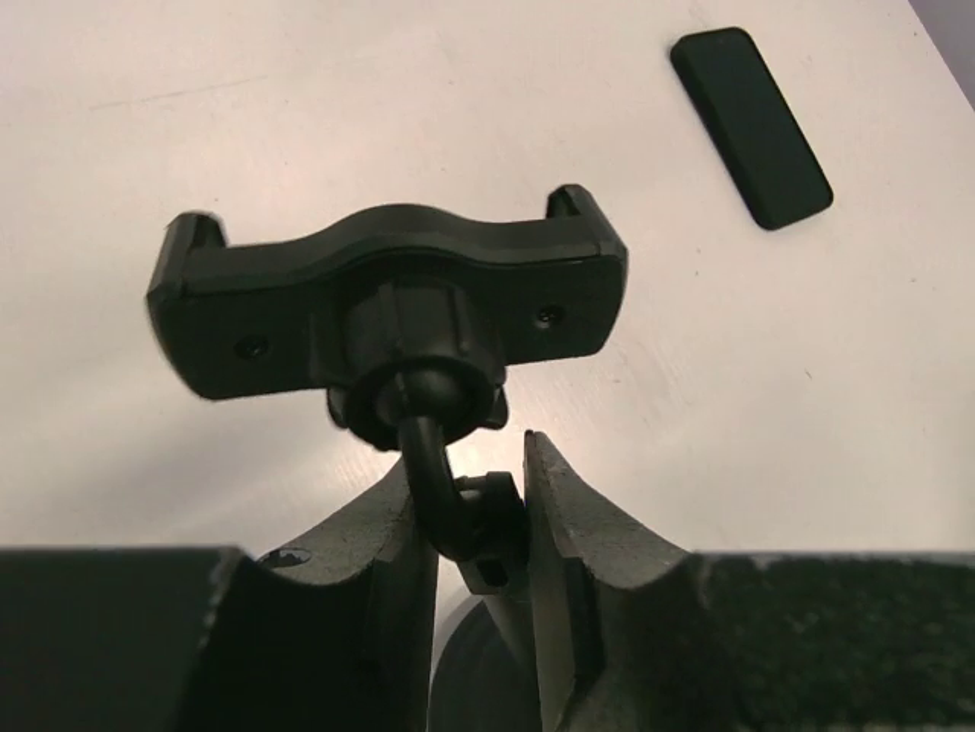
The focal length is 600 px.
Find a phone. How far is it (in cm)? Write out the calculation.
Position in the image: (759, 141)
Endpoints: (702, 32), (800, 218)
Apparent size = √((800 − 702)² + (218 − 32)²) = 210 px
True size ≈ 15.0 cm
Depth = focal length × true size / apparent size = 600 × 15.0 / 210 = 42.9 cm
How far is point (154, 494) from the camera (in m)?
0.24
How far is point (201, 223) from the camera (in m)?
0.10
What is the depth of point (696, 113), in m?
0.41
